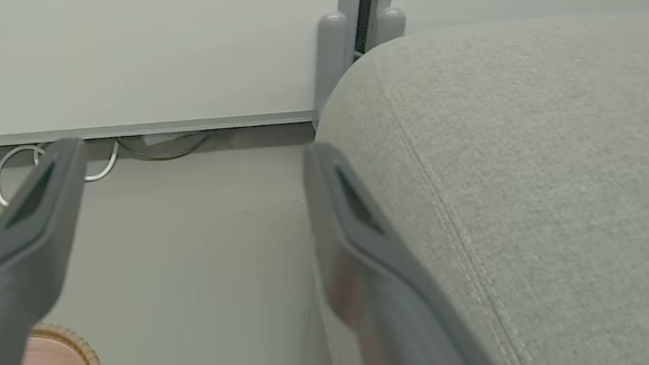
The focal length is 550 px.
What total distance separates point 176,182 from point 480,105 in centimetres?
55.2

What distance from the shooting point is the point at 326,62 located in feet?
2.657

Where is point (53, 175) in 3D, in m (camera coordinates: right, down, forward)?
(-0.045, -0.001, 0.086)

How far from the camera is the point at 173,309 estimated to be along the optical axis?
661 mm

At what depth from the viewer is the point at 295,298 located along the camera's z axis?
2.284 ft

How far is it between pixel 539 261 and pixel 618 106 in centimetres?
14.0

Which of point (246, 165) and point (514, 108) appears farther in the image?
point (246, 165)

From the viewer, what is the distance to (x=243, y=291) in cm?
69.5

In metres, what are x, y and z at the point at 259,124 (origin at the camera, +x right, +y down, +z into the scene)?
(-0.101, -0.091, 0.859)

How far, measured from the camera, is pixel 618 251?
0.950 ft

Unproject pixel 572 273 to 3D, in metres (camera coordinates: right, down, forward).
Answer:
(0.111, 0.041, 0.284)

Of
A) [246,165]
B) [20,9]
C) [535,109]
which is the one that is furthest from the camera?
[246,165]

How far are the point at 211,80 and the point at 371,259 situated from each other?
74.3 cm

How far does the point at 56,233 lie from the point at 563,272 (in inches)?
10.12

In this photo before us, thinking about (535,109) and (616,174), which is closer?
(616,174)

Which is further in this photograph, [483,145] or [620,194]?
[483,145]

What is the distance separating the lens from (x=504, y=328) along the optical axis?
277 mm

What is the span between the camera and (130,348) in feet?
2.016

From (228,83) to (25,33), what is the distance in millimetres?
297

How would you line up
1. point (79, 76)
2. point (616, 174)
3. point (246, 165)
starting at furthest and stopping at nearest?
point (246, 165), point (79, 76), point (616, 174)

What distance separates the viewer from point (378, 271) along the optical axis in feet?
0.267

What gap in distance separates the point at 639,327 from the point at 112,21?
655 mm

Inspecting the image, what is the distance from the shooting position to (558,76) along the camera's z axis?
407mm
